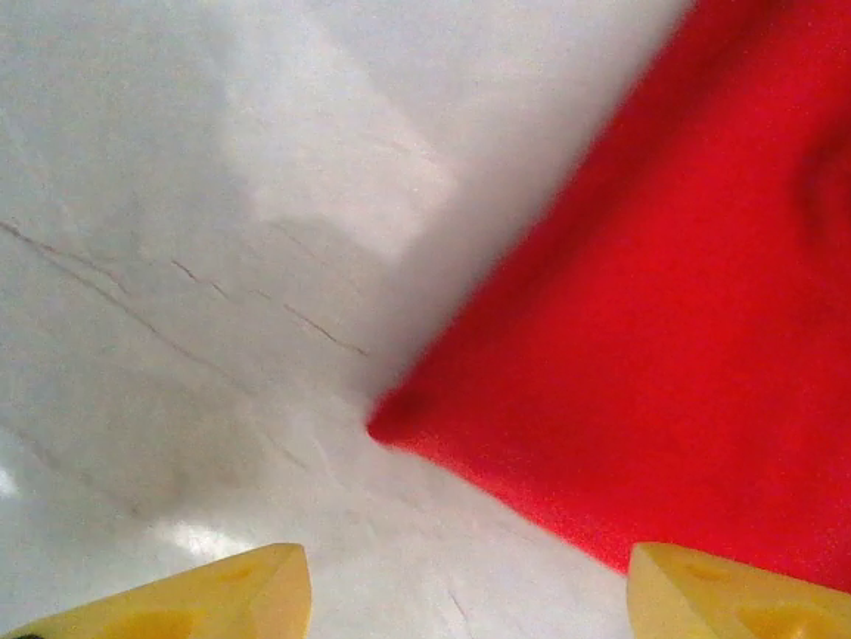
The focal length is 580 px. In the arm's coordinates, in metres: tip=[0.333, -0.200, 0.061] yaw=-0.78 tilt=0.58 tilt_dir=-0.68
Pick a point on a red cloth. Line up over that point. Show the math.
Red cloth: at (699, 362)
Where the gripper would land: (380, 478)
Gap right in the image: about 0.077 m
Gap up in the image: about 0.013 m
Image right, in the arm's axes = (cos(yaw), sin(yaw)) = (cos(-0.78), sin(-0.78)) = (0.711, -0.703)
Image up, in the arm's axes = (-sin(yaw), cos(yaw)) = (0.703, 0.711)
Move = gap right * image right + gap up * image up = 0.077 * (0.711, -0.703) + 0.013 * (0.703, 0.711) = (0.064, -0.045) m
Goal = tip + move = (0.333, -0.200) + (0.064, -0.045) = (0.397, -0.245) m
Distance to move = sqrt(0.064^2 + (-0.045)^2) = 0.078 m
Lined up to begin with (within 0.02 m)? 0.078 >= 0.02, so no
